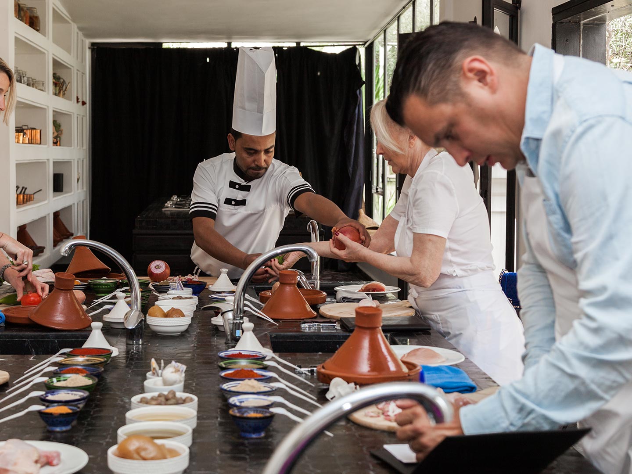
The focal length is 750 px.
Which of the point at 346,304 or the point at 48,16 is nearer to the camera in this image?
the point at 346,304

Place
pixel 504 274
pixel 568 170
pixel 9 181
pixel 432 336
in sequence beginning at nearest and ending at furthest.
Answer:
pixel 568 170
pixel 432 336
pixel 504 274
pixel 9 181

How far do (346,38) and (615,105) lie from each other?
8.25 meters

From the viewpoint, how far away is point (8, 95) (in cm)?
283

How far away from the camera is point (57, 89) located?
24.5 ft

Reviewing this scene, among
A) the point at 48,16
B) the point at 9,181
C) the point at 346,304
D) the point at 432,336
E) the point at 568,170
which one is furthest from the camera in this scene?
the point at 48,16

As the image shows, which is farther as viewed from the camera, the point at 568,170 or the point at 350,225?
the point at 350,225

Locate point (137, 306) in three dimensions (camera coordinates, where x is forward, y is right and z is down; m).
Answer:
(2.30, -0.55, 0.22)

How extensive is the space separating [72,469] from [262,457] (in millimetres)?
310

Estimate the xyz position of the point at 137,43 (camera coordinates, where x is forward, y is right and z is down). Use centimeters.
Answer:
(919, -221, -239)

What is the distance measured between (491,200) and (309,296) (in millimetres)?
1703

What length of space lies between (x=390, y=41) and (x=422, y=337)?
19.4 feet

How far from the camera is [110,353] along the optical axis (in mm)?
1839

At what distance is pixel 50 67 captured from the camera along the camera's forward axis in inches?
267

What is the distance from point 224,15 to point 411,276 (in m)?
5.76

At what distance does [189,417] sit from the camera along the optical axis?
138 centimetres

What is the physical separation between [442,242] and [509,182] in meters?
1.71

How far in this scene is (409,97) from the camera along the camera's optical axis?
109cm

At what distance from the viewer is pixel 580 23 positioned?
3.45 m

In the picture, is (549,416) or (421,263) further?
(421,263)

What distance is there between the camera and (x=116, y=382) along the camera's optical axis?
173cm

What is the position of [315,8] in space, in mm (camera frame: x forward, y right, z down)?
(7221, -7, -2202)

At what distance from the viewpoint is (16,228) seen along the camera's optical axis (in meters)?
5.62
